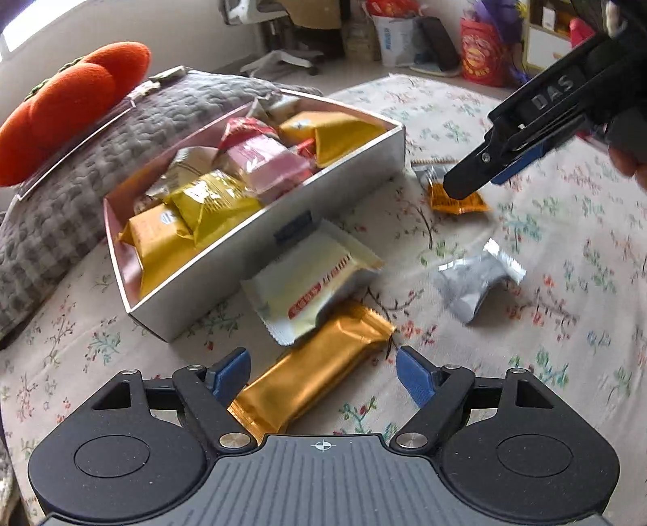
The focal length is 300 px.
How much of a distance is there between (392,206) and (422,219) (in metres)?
0.027

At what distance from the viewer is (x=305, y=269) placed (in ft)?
0.652

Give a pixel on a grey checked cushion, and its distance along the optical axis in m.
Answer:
(101, 141), 0.302 m

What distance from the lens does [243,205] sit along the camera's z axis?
7.86 inches

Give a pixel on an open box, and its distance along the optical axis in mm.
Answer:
(227, 275), 198 mm

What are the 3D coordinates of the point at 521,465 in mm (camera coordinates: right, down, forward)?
(41, 39, 44)

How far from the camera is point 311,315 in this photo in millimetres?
178

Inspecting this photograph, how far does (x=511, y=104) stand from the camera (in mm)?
102

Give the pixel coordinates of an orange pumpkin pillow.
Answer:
[69,109]

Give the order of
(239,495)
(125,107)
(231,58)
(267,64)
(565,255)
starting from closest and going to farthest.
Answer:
(239,495), (565,255), (125,107), (267,64), (231,58)

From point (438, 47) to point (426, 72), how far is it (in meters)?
0.166

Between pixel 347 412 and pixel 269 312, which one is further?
pixel 269 312

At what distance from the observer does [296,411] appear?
0.497 feet

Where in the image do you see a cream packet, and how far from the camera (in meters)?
(311, 279), 0.194 meters

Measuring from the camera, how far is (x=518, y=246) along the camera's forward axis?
19.5cm

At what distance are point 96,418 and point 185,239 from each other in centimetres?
15.8

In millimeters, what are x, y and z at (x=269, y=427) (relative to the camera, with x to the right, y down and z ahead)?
(-30, 79, 147)

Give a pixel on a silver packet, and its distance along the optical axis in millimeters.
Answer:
(472, 283), 169 millimeters

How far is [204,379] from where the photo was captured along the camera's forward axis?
9.5cm

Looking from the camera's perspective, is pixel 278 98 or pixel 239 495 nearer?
pixel 239 495

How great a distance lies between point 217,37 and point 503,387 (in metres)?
2.457

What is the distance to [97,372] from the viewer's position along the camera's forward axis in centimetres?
18.8

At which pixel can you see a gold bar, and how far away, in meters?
(347, 344), 0.170 meters
